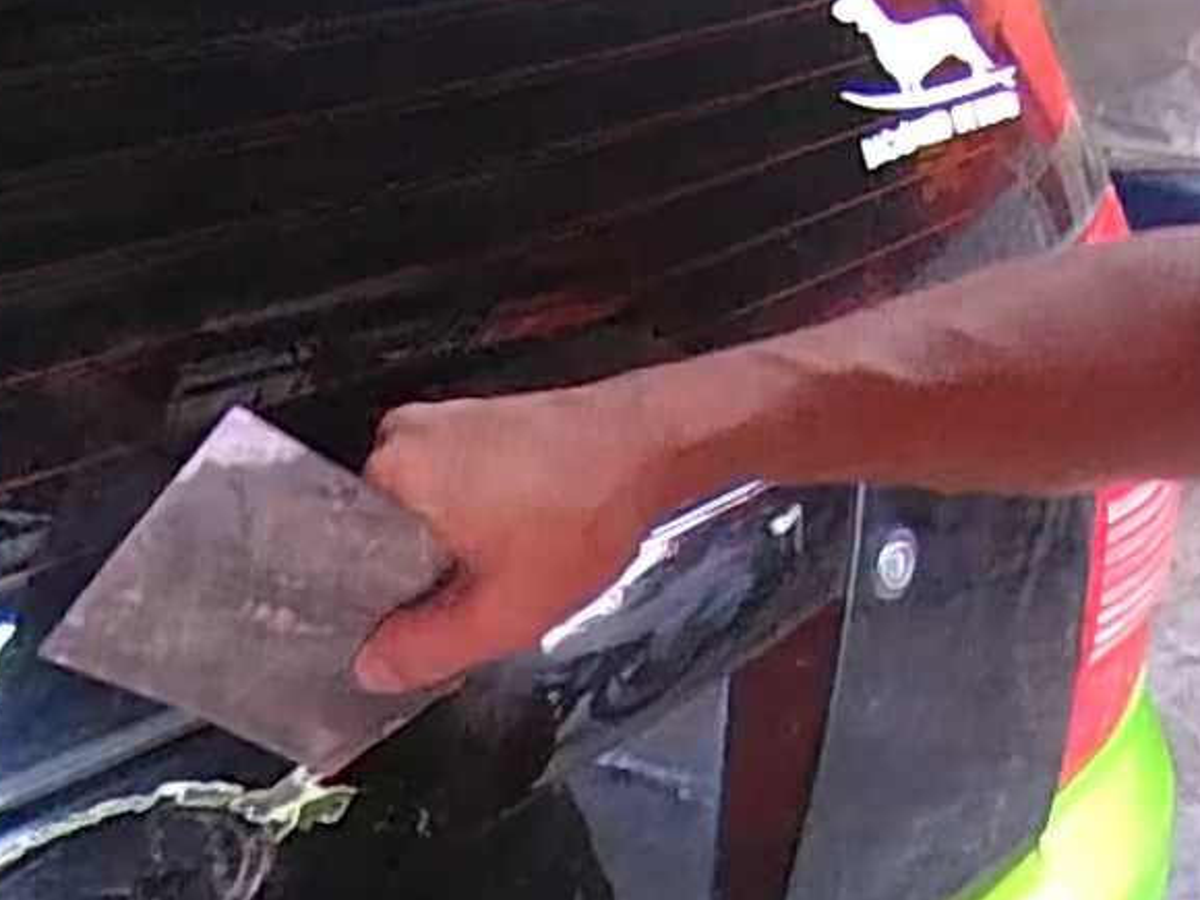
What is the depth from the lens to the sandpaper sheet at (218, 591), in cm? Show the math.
Opposite edges: (133, 527), (428, 705)
Real span across the line of sight ≈ 10.3 cm
Span in the image = √((428 - 133)² + (705 - 527)²) = 345 px
Focal length ≈ 1290 px
Distance = focal length · real span / span in the image = 1290 · 10.3 / 345 = 38.5 cm
